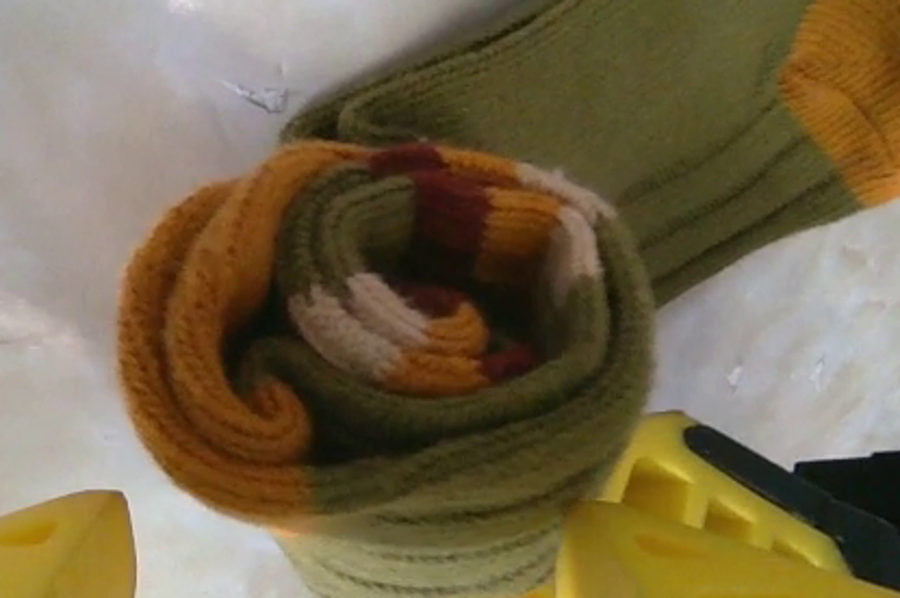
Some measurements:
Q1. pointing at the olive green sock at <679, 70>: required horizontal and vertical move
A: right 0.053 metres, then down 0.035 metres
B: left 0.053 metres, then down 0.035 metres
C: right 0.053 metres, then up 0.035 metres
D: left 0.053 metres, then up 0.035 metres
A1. C

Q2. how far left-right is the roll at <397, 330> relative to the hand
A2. Right 0.005 metres.

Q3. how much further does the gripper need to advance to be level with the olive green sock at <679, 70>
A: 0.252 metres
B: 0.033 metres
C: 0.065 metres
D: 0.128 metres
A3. C

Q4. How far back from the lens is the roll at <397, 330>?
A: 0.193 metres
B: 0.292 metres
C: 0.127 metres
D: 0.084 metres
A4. D

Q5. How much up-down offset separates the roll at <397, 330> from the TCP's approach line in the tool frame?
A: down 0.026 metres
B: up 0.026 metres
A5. B

